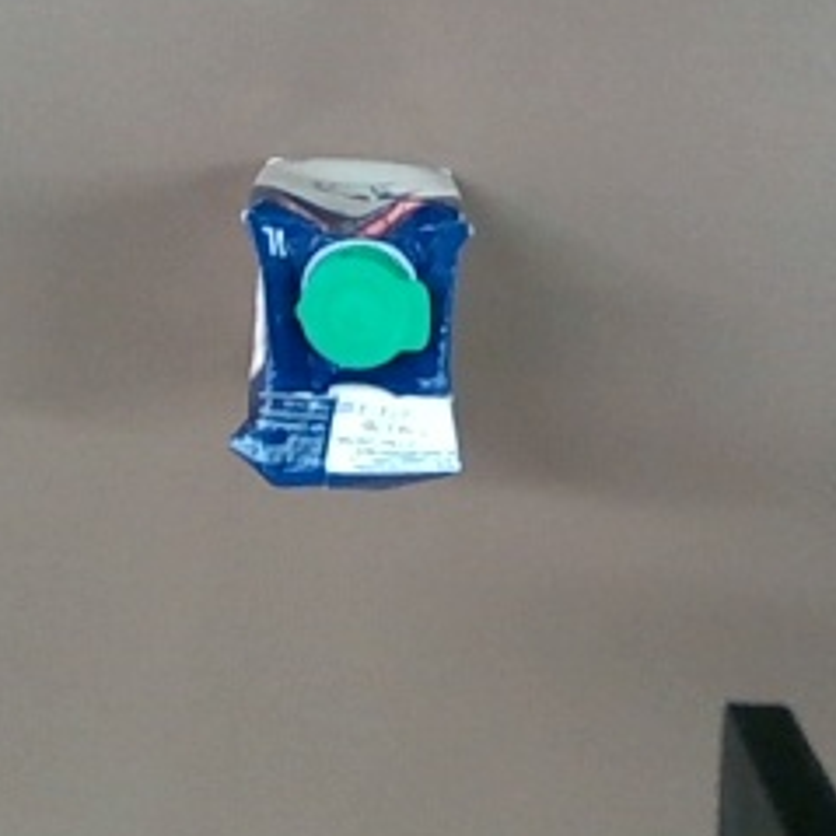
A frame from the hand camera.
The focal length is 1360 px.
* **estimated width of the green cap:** 35 millimeters.
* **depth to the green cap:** 352 millimeters.
